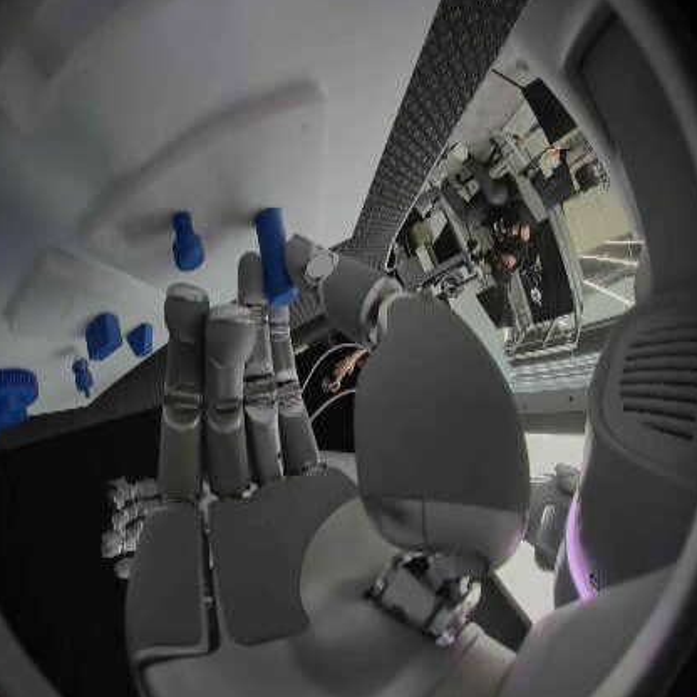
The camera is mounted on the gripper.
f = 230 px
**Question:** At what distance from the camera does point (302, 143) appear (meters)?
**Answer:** Approximately 0.082 m.

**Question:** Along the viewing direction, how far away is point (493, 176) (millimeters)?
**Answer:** Maybe 1627 mm.

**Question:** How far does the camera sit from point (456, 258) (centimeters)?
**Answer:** It's roughly 112.1 cm from the lens.

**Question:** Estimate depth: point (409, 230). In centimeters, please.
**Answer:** The depth is 117.0 cm.

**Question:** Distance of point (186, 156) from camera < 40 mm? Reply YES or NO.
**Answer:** NO

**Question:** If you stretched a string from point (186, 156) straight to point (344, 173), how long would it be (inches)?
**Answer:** roughly 3.6 in

